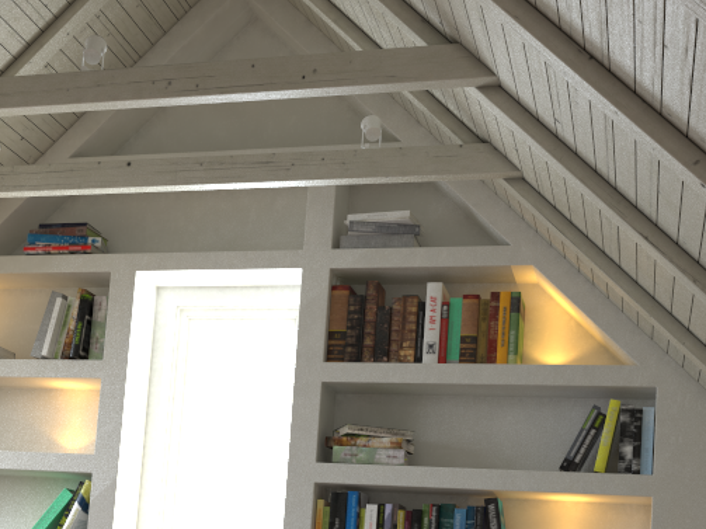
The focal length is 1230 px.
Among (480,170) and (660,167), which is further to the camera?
(480,170)

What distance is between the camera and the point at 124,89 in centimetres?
320

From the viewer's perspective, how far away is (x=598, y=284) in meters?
3.86

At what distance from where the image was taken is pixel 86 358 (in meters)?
4.32

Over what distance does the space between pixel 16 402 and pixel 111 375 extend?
52 cm

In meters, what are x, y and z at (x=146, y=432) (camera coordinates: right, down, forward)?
(-0.73, 0.59, 4.35)

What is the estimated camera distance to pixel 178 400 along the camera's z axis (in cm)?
446

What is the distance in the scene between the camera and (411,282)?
14.0 feet

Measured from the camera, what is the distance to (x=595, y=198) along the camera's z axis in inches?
114

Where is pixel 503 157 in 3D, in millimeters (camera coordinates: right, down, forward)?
(407, -283, 3560)

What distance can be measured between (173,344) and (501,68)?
2.01 meters

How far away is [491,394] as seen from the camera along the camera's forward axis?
13.4 feet

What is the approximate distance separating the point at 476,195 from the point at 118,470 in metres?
1.49

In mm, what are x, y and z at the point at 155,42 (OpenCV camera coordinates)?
(-709, -780, 4539)

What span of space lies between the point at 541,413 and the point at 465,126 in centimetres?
100

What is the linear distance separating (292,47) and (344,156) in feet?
3.43

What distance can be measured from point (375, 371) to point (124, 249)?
1147mm

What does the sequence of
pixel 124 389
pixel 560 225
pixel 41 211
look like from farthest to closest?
pixel 41 211
pixel 124 389
pixel 560 225

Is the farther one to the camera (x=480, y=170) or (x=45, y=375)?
(x=45, y=375)

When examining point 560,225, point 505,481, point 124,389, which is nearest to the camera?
point 560,225

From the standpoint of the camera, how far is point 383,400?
4193mm

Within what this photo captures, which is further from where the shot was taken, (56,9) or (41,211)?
(41,211)

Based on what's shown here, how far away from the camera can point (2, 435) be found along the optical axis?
447cm
